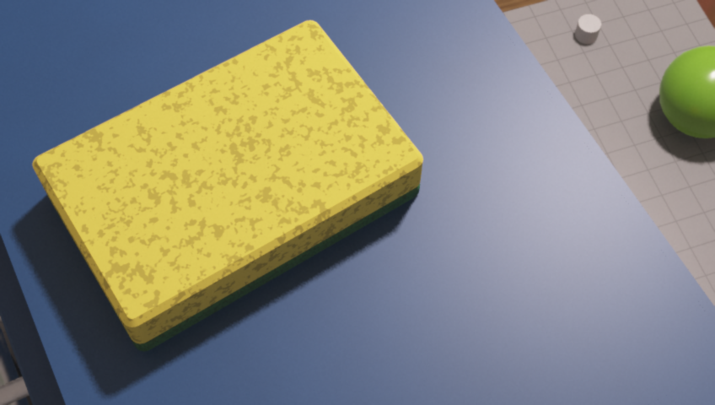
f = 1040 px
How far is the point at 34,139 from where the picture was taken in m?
0.386 metres
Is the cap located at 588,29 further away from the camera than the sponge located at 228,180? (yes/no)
yes
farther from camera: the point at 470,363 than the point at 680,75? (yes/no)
no
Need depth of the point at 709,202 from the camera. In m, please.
0.801 metres
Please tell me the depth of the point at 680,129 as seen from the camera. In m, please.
0.812 metres
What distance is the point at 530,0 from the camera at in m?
1.939 metres
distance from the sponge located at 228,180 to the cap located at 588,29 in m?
0.578 metres
